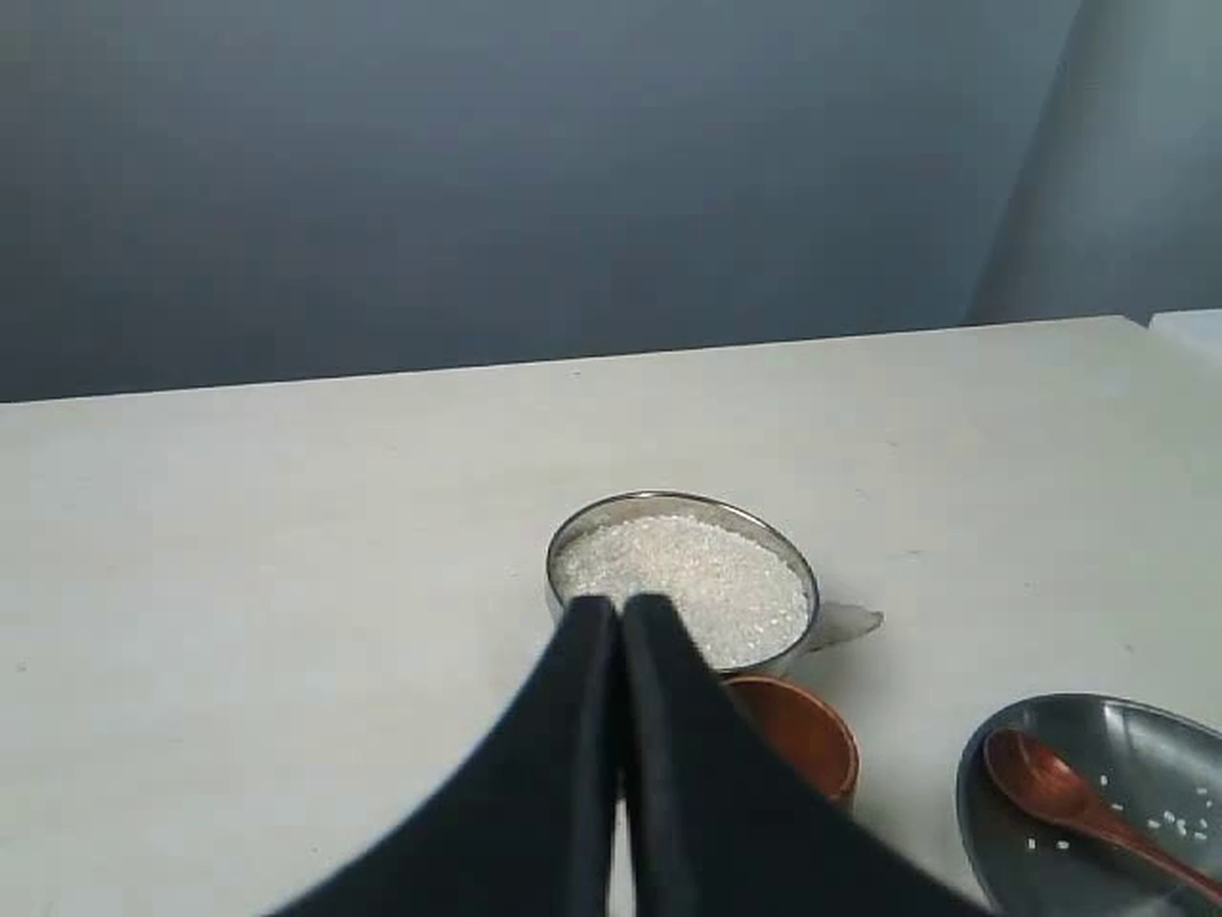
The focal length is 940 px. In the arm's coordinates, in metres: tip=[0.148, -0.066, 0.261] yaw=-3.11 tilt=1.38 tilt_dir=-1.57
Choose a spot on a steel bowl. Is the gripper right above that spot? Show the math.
Steel bowl: at (682, 579)
Going straight down, the gripper lands: below the image
Offset right in the image ≈ 0.077 m
Offset up in the image ≈ 0.298 m
Image right, in the arm's axes = (cos(yaw), sin(yaw)) = (cos(-3.11), sin(-3.11)) = (-1.000, -0.032)
Image up, in the arm's axes = (-sin(yaw), cos(yaw)) = (0.032, -1.000)
Move = offset right × image right + offset up × image up = 0.077 × (-1.000, -0.032) + 0.298 × (0.032, -1.000) = (-0.067, -0.300) m
New position = tip + move = (0.148, -0.066) + (-0.067, -0.300) = (0.081, -0.366) m
Length of the move = √((-0.067)² + (-0.300)²) = 0.307 m
Lined up (within 0.02 m)? 0.307 ≥ 0.02, so no
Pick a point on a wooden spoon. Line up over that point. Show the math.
Wooden spoon: at (1074, 801)
Going straight down, the gripper lands: below the image
Offset right in the image ≈ 0.268 m
Offset up in the image ≈ 0.205 m
Image right, in the arm's axes = (cos(yaw), sin(yaw)) = (cos(-3.11), sin(-3.11)) = (-1.000, -0.032)
Image up, in the arm's axes = (-sin(yaw), cos(yaw)) = (0.032, -1.000)
Move = offset right × image right + offset up × image up = 0.268 × (-1.000, -0.032) + 0.205 × (0.032, -1.000) = (-0.261, -0.214) m
New position = tip + move = (0.148, -0.066) + (-0.261, -0.214) = (-0.113, -0.280) m
Length of the move = √((-0.261)² + (-0.214)²) = 0.338 m
Lined up to begin with (within 0.02 m)? 0.338 ≥ 0.02, so no
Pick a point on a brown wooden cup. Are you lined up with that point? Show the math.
Brown wooden cup: at (799, 738)
Going straight down, the gripper lands: below the image
Offset right in the image ≈ 0.117 m
Offset up in the image ≈ 0.186 m
Image right, in the arm's axes = (cos(yaw), sin(yaw)) = (cos(-3.11), sin(-3.11)) = (-1.000, -0.032)
Image up, in the arm's axes = (-sin(yaw), cos(yaw)) = (0.032, -1.000)
Move = offset right × image right + offset up × image up = 0.117 × (-1.000, -0.032) + 0.186 × (0.032, -1.000) = (-0.111, -0.190) m
New position = tip + move = (0.148, -0.066) + (-0.111, -0.190) = (0.037, -0.256) m
Length of the move = √((-0.111)² + (-0.190)²) = 0.220 m
Lined up (within 0.02 m)? 0.220 ≥ 0.02, so no
